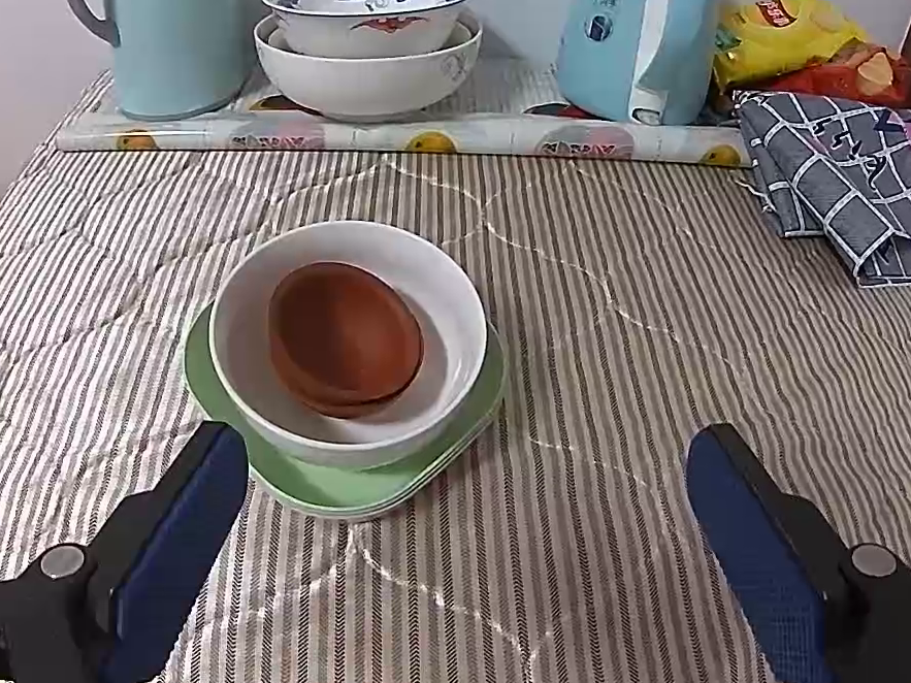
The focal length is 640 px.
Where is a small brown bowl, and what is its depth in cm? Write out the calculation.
Position in the image: (349, 346)
Edge pixels: (296, 271), (384, 404)
Size in the image = √((384 - 296)² + (404 - 271)²) = 159 px
Actual size ≈ 7.3 cm
Distance = focal length · actual size / size in the image = 640 · 7.3 / 159 = 29.4 cm
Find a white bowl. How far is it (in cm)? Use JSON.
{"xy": [434, 285], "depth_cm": 30.5}
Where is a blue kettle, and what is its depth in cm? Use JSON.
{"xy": [176, 29], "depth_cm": 46.8}
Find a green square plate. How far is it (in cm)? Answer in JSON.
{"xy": [320, 490], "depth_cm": 25.6}
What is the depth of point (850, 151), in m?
0.476
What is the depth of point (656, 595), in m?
0.258
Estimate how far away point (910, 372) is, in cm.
36.7
